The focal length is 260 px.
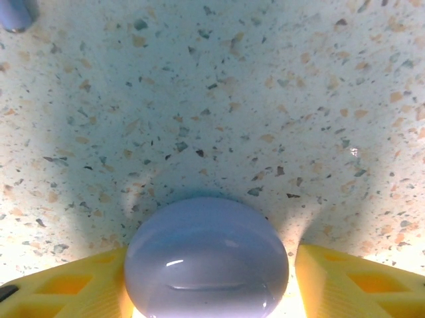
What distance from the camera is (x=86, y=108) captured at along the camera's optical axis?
6.9cm

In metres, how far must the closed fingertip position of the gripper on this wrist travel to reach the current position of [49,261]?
0.061

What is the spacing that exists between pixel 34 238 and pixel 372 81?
0.115 m

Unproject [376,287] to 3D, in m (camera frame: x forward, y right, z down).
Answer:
(0.071, 0.045, 0.035)

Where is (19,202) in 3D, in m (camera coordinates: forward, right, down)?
(0.082, -0.062, 0.013)

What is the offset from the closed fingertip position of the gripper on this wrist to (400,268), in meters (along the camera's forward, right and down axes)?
(0.002, 0.068, 0.005)

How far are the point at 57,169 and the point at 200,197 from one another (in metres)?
0.043

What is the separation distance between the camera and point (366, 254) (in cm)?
9.2

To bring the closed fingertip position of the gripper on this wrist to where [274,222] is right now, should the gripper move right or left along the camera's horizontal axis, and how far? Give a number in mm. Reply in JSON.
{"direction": "right", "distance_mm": 19}

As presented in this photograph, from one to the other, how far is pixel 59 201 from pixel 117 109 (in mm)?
38

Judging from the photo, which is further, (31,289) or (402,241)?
(402,241)

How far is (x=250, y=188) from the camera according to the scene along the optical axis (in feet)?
0.262

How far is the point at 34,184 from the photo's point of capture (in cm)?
7.9

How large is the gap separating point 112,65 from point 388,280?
89 mm

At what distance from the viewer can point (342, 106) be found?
2.70 inches

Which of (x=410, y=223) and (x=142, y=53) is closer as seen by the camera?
(x=142, y=53)

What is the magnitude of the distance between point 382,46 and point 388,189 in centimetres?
4.3

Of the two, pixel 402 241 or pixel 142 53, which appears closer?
pixel 142 53

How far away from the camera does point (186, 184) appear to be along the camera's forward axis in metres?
0.079

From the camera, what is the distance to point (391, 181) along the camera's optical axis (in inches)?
3.10

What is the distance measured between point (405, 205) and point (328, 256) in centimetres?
3.0

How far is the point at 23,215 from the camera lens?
0.085m

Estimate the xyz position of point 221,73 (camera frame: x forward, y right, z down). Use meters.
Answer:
(0.065, 0.002, -0.022)

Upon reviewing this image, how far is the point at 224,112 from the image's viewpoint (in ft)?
0.227
